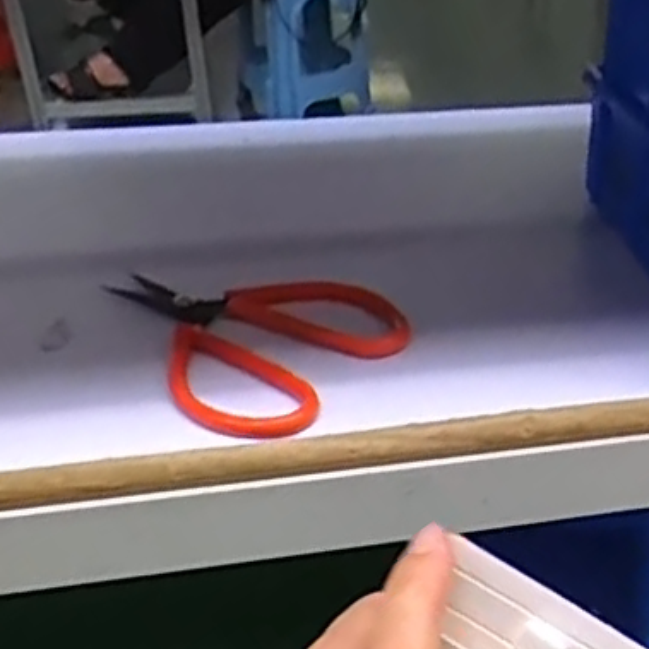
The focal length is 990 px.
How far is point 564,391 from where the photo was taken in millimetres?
426

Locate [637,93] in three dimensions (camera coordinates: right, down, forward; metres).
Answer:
(0.139, -0.102, 0.447)

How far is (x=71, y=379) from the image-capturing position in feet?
1.316

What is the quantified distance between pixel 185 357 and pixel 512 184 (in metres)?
0.226

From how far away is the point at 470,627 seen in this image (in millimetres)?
261

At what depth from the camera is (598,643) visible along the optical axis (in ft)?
0.802

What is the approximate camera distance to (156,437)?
1.205ft

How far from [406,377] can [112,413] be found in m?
0.133

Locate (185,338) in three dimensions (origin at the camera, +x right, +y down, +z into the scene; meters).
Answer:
(-0.054, 0.007, 0.410)

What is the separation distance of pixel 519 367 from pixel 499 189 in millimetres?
134

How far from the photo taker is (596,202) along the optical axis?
1.660 ft

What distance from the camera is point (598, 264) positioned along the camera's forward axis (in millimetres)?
476

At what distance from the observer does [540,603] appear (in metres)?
0.250

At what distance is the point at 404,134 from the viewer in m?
0.575

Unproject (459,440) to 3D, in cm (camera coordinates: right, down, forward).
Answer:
(5.1, 4.3, 36.8)
